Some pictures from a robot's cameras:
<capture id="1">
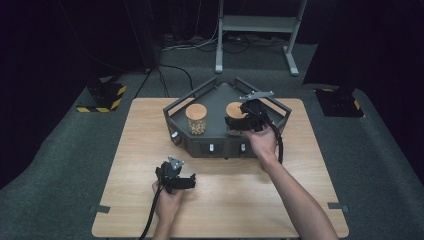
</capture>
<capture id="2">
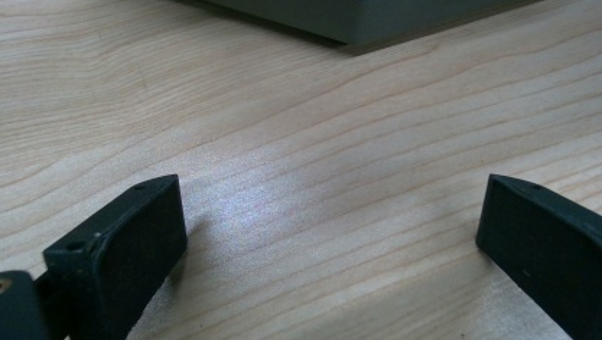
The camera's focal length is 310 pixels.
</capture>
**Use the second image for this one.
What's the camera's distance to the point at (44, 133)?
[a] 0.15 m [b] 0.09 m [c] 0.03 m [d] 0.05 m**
[a] 0.15 m

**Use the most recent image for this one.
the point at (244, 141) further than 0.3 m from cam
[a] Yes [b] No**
[b] No

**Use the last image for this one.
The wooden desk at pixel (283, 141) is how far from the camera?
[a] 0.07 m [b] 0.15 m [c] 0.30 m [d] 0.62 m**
[b] 0.15 m

